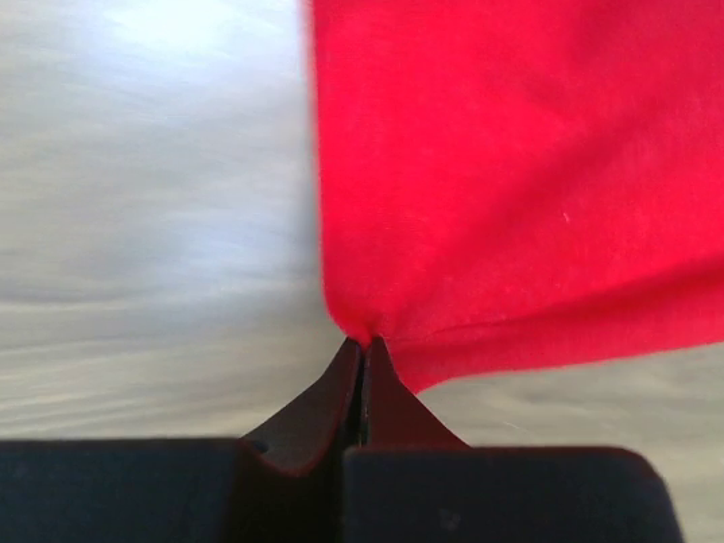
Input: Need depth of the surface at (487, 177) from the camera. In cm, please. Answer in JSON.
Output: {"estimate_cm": 13.7}
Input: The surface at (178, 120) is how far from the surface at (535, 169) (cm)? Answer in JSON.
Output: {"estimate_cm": 9.3}
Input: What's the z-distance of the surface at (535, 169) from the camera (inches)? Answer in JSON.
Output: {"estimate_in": 5.3}
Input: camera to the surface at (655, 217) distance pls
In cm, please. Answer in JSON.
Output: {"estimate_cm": 13.6}
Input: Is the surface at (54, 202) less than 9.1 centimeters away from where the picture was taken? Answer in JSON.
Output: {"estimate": false}
